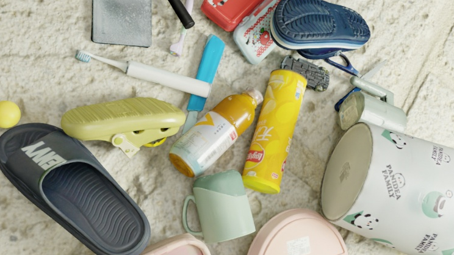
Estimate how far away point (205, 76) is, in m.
0.96
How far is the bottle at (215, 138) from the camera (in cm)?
93.8
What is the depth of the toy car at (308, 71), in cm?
105.1
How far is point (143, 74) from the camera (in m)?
0.90
